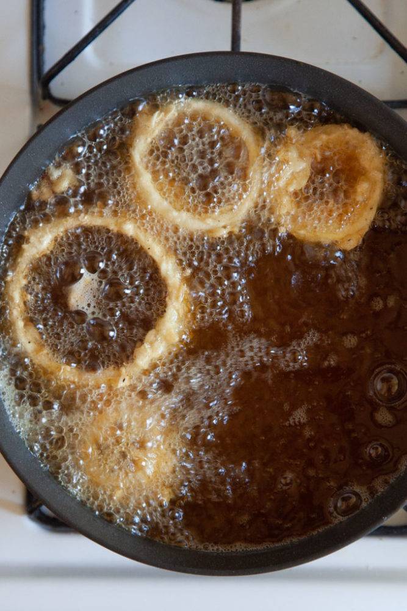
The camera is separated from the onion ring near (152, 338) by 474 mm.
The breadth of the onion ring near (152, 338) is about 95 mm.
